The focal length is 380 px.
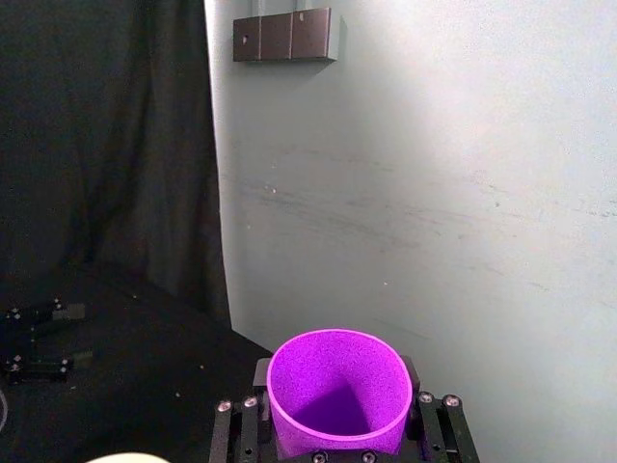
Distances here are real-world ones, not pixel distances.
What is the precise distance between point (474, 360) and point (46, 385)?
697mm

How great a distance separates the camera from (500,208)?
2.063 feet

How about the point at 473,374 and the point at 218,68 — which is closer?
the point at 473,374

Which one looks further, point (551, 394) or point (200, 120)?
point (200, 120)

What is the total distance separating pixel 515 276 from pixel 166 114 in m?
0.824

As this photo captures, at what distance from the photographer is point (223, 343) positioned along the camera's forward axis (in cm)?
61.8

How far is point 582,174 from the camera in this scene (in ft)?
1.807

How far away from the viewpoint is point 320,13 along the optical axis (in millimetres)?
717

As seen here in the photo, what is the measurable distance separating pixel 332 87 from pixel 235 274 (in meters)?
0.581

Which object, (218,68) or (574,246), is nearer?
(574,246)

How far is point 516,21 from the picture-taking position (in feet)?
1.844

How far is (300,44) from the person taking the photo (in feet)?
2.488

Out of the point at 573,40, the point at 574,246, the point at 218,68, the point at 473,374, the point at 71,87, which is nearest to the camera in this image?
the point at 573,40

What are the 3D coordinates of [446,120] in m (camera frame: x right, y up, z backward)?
(0.240, 0.193, -0.653)

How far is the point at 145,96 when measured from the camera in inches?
34.51

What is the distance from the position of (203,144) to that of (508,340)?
0.772 meters

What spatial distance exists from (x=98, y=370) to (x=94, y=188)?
0.473m

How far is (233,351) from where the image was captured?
1.968 ft

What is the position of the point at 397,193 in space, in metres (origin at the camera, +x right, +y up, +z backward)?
(0.174, 0.075, -0.735)

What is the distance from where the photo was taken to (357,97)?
74.6 centimetres

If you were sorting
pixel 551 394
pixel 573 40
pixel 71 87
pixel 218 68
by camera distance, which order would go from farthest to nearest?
pixel 218 68 > pixel 71 87 > pixel 551 394 > pixel 573 40

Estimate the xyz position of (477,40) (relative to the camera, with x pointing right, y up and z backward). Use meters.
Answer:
(0.270, 0.305, -0.598)

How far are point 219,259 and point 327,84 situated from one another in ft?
1.635
